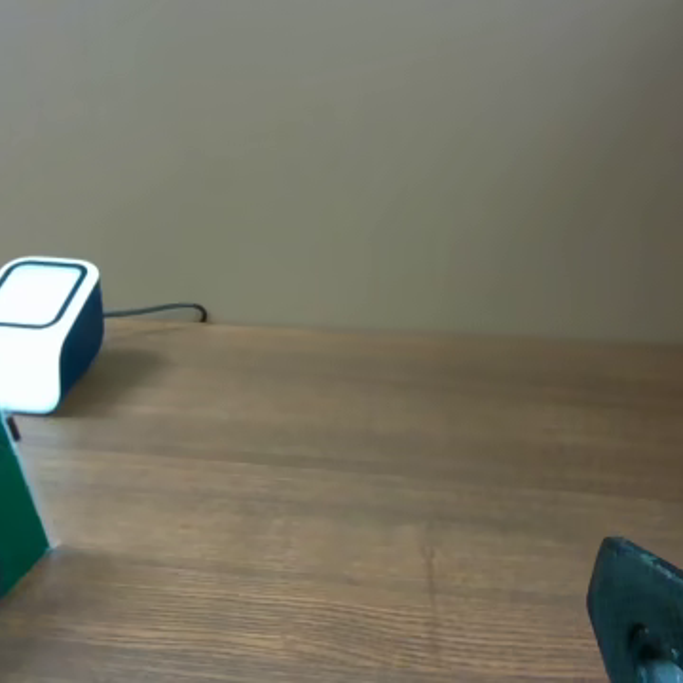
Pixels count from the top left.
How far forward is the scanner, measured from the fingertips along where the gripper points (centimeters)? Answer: 35.3
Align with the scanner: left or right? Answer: left
